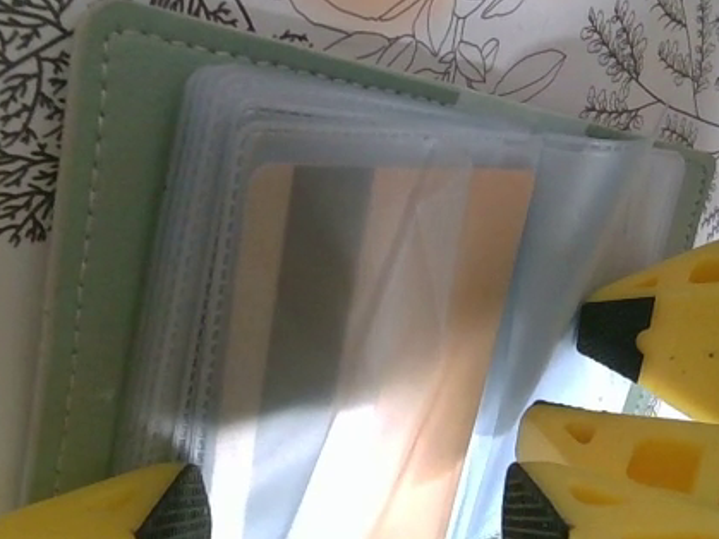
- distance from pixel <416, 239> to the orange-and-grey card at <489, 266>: 20mm.
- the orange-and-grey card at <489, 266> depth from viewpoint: 122mm.
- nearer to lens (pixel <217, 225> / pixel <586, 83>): Pixel <217, 225>.
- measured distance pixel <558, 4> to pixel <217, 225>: 80mm.
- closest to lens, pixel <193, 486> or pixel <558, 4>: Pixel <193, 486>.
